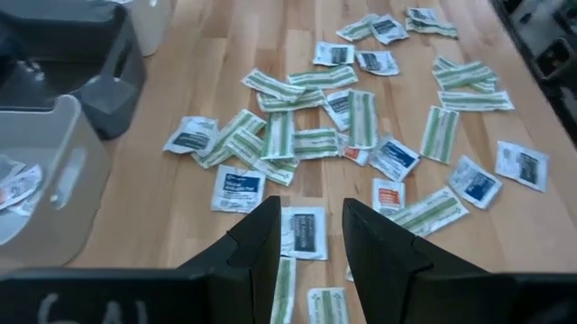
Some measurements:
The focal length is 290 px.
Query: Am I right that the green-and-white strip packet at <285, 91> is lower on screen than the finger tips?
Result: No.
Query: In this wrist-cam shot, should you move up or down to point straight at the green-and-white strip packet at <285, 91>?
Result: Direction: up.
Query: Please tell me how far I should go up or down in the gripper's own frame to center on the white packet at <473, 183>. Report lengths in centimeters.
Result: Move 7.3cm down.
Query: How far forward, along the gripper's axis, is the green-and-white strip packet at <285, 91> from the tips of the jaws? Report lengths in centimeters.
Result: That'd be 28.2cm.
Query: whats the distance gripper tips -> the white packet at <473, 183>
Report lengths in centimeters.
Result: roughly 28.3cm
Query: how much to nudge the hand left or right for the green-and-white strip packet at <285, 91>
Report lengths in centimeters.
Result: Maybe 1.8cm to the left.
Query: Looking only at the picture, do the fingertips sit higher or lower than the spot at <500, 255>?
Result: In the picture, the fingertips appear higher than the spot at <500, 255>.
